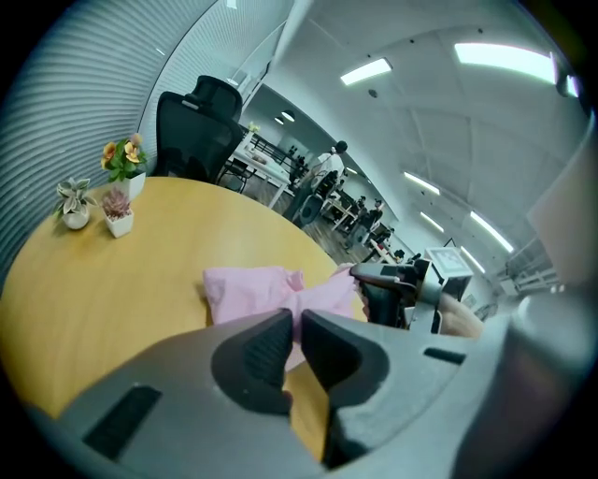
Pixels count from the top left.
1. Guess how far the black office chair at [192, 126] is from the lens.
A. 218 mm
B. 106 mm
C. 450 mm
C. 450 mm
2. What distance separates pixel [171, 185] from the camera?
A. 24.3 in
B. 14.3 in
B. 14.3 in
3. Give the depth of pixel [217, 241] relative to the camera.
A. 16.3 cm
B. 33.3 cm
B. 33.3 cm
